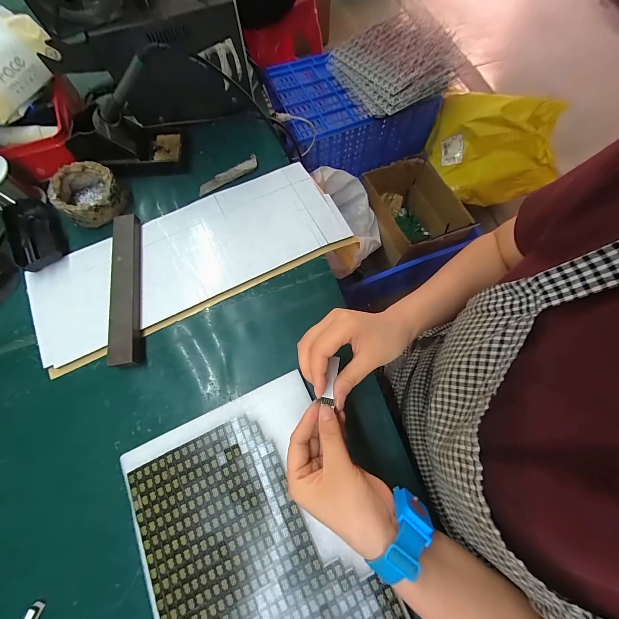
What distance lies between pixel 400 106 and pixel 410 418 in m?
0.945

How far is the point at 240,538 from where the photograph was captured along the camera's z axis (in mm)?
271

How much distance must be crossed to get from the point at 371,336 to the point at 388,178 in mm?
1021

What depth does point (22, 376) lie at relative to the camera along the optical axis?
337 millimetres

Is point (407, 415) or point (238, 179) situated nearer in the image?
point (407, 415)

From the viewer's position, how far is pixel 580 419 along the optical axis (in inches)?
6.65

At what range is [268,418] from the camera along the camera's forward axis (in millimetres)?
312

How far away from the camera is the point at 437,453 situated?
0.734 ft

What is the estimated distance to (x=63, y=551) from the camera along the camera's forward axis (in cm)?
28.0

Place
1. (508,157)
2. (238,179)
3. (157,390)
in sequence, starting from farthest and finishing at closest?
(508,157) → (238,179) → (157,390)

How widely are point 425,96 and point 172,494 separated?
1.187m

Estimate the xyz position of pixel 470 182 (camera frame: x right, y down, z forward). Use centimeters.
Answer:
(60.5, -47.7, 105.1)

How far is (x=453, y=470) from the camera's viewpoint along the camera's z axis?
7.84 inches

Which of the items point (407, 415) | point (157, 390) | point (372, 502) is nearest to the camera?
point (372, 502)

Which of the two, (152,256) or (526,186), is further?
(526,186)

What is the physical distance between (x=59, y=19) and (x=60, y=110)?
0.396ft

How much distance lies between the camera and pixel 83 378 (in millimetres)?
337

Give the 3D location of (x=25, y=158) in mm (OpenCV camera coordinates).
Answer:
(-396, -211, 390)

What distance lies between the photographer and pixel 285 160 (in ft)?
1.479

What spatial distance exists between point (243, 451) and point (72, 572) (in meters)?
0.197

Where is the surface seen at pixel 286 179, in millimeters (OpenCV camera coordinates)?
(-35, -195, 420)

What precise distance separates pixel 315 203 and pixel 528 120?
984 millimetres

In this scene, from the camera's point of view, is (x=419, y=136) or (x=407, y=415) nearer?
(x=407, y=415)
